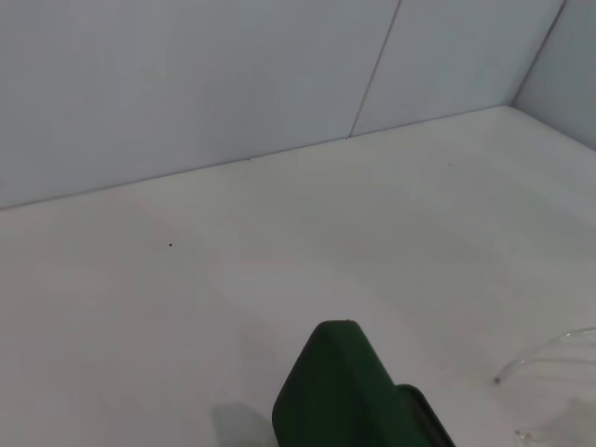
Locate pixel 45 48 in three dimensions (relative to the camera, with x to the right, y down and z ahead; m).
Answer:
(-0.146, -0.105, 0.339)

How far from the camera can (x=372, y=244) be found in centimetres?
45.9

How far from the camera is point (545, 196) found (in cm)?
61.0

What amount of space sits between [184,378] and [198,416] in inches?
1.02

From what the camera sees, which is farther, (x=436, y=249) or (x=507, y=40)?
(x=507, y=40)

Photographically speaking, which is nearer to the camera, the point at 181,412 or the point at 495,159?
the point at 181,412

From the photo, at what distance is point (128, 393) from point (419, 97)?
0.467 m

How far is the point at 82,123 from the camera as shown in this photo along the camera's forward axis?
0.385m

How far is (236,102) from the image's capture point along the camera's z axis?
1.504ft

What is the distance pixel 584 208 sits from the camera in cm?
61.5

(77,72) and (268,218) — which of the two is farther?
(268,218)

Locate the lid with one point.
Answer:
[328,389]

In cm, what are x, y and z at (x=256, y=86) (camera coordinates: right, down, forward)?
(-2.8, -11.3, 45.9)

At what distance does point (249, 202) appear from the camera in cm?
46.5

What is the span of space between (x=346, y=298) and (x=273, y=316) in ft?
0.194

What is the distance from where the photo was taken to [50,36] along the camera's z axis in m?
0.336

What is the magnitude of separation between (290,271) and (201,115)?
143mm

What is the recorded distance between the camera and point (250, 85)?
45.5 cm
